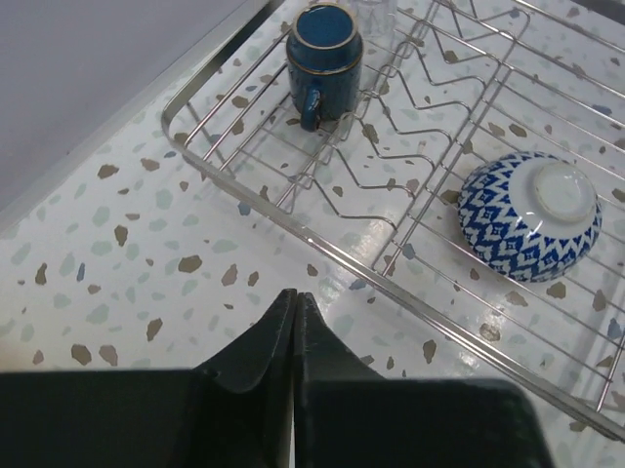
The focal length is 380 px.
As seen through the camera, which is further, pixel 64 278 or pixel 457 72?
pixel 457 72

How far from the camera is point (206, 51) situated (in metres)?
0.430

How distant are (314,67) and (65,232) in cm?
26.7

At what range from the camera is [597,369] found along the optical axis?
0.323 metres

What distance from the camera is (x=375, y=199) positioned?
366mm

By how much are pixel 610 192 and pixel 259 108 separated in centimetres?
36.6

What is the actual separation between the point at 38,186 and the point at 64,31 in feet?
0.471

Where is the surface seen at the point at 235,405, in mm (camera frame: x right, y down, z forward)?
(-9, 19, 42)

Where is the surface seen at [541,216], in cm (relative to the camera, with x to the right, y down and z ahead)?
(16.5, -1.5, 28.0)

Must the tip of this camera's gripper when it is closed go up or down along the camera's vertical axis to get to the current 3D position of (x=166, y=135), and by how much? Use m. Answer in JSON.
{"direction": "up", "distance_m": 0.094}

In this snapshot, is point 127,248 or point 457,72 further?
point 457,72

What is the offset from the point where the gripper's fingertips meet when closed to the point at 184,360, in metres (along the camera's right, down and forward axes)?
(-0.103, 0.078, 0.166)

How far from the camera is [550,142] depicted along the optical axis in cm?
39.4

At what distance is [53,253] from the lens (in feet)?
1.110

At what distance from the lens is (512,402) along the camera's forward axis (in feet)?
0.108

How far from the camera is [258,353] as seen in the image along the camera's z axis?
0.086 metres

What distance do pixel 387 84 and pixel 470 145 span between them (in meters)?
0.110

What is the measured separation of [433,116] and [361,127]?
0.078 m

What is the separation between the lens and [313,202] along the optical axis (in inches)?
14.30

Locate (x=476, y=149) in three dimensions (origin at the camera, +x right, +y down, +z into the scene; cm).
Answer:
(16.1, -9.0, 38.8)

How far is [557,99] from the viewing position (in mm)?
413

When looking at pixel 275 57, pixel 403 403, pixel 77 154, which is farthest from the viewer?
pixel 275 57

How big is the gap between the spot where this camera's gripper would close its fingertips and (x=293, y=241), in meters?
0.203

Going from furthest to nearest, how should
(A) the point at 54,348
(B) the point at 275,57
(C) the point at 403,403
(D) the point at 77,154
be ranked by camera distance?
(B) the point at 275,57 > (D) the point at 77,154 > (A) the point at 54,348 > (C) the point at 403,403

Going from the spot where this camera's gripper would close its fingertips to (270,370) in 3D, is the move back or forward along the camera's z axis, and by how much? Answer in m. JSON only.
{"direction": "back", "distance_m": 0.073}

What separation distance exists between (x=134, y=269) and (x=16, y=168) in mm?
150
